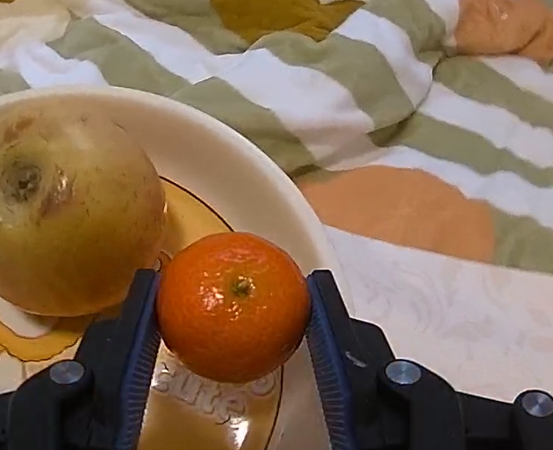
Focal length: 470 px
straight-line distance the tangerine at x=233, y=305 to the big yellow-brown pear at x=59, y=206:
5.6 cm
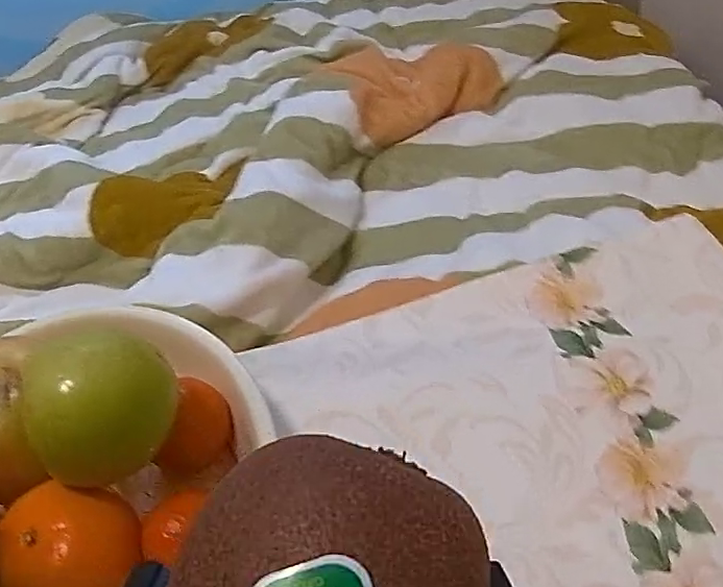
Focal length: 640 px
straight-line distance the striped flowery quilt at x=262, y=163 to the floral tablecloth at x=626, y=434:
48.4 cm
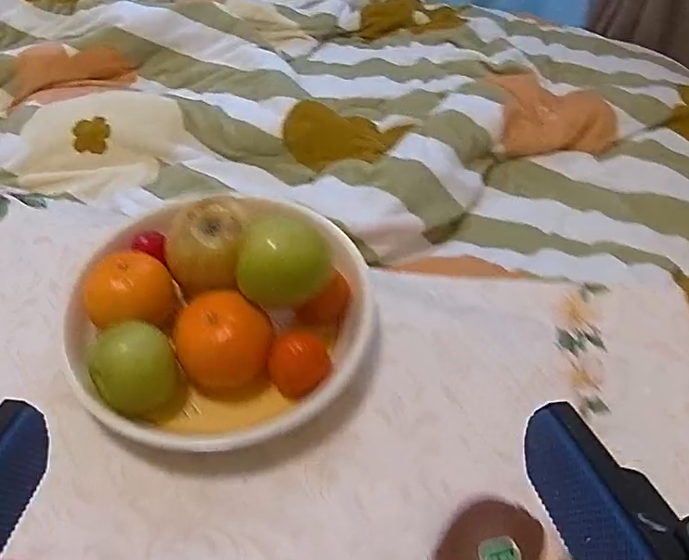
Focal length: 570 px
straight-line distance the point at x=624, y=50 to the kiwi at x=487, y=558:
116.5 cm
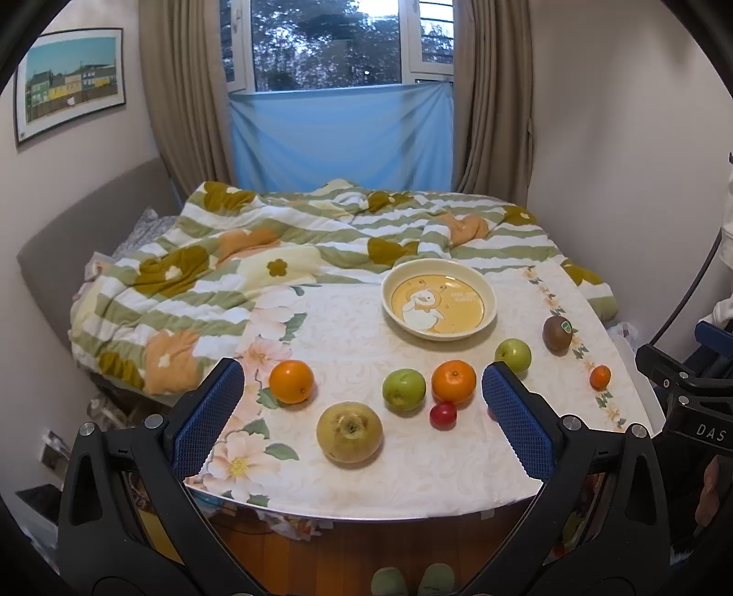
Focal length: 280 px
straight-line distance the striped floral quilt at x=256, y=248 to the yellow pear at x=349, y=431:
84.4 cm
